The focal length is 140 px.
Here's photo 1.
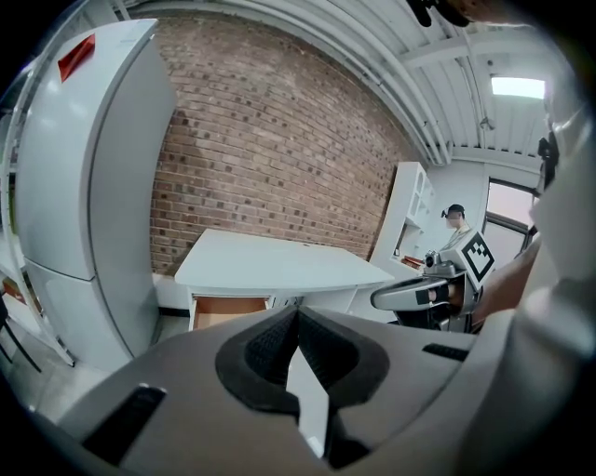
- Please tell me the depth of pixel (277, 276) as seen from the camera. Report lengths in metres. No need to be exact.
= 0.55
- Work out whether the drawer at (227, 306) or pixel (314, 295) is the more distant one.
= pixel (314, 295)
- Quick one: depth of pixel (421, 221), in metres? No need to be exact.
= 1.71
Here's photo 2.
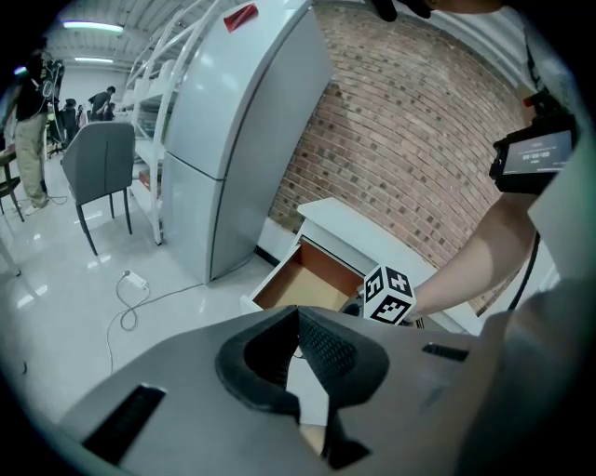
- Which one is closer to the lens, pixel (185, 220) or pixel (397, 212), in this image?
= pixel (185, 220)
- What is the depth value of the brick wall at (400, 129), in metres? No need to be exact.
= 0.62
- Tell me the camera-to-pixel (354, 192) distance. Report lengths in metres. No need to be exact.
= 0.86
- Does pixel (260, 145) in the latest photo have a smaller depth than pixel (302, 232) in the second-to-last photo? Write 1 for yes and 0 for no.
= 1
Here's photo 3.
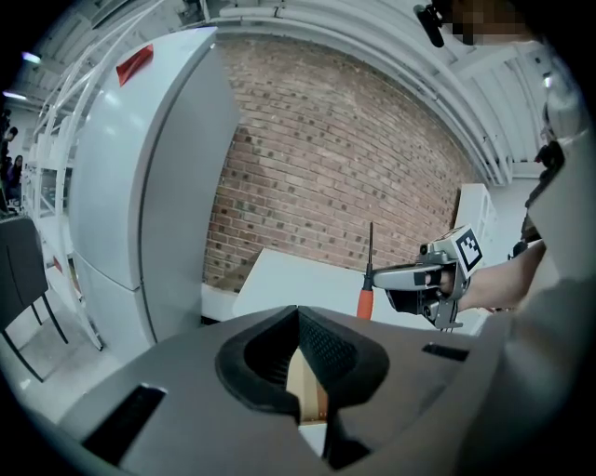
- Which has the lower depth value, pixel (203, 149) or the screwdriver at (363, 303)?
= screwdriver at (363, 303)
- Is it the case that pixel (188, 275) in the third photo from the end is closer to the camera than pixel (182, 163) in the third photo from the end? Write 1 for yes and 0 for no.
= 1
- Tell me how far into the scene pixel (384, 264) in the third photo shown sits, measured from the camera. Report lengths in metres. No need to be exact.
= 1.07
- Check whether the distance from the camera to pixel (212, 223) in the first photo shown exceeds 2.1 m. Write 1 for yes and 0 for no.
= 0
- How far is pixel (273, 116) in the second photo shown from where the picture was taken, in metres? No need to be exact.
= 0.50
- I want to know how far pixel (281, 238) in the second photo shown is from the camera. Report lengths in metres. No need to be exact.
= 1.15
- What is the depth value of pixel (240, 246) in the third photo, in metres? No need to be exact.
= 0.90
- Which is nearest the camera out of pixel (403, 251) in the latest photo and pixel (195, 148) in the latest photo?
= pixel (195, 148) in the latest photo
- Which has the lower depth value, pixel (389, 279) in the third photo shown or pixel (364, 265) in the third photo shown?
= pixel (389, 279) in the third photo shown
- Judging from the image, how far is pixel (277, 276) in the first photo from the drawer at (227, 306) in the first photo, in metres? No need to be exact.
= 0.26
